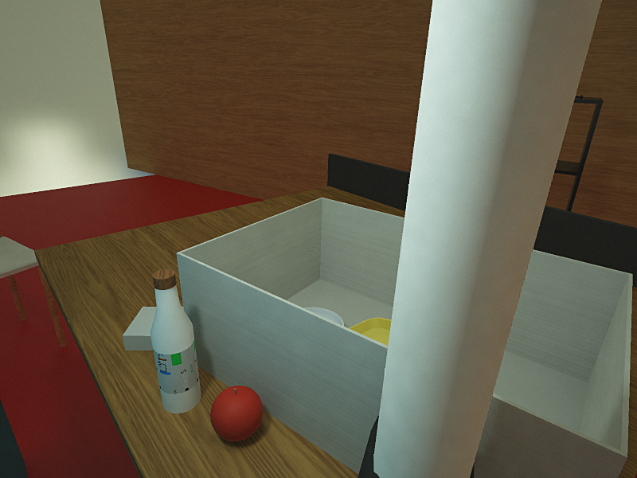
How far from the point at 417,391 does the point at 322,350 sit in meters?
0.244

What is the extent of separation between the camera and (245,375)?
24.85 inches

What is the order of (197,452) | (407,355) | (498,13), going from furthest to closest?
1. (197,452)
2. (407,355)
3. (498,13)

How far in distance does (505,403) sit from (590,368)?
44.5 centimetres

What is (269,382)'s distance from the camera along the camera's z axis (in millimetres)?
596

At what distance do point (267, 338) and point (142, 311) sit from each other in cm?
37.8

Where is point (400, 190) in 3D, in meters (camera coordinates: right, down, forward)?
(0.315, -0.189, 1.531)

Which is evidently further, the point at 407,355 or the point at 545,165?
the point at 407,355

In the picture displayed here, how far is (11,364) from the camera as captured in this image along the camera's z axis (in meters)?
1.745

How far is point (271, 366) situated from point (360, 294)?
0.415 m

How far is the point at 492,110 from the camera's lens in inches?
7.50

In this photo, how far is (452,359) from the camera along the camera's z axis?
0.814ft

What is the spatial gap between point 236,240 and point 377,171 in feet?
3.207

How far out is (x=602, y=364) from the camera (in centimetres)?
59.3

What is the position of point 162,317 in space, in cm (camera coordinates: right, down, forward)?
(-22.1, 11.2, 56.3)

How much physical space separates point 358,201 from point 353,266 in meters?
0.737

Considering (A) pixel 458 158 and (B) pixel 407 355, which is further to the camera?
(B) pixel 407 355

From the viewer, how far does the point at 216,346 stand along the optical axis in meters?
0.659

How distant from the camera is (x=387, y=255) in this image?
2.867 ft

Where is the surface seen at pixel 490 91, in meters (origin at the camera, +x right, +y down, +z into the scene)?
(0.081, -0.070, 0.188)

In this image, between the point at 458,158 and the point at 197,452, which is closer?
the point at 458,158

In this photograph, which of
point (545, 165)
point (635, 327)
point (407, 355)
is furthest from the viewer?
point (635, 327)

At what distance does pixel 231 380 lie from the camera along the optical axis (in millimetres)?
663
